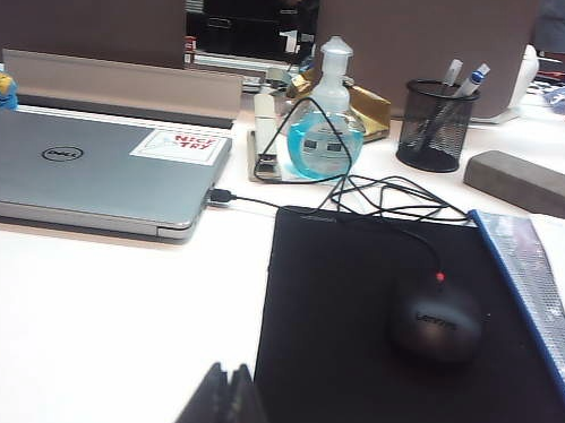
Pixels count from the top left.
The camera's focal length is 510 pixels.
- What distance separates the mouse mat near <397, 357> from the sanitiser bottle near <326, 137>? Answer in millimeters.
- My estimate is 291mm.
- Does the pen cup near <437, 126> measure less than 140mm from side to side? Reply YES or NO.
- YES
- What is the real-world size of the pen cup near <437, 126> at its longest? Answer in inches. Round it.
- Around 5in, longest side.
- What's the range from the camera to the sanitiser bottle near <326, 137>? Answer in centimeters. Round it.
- That's 58cm.
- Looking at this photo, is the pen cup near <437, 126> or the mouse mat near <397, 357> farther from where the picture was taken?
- The pen cup is further.
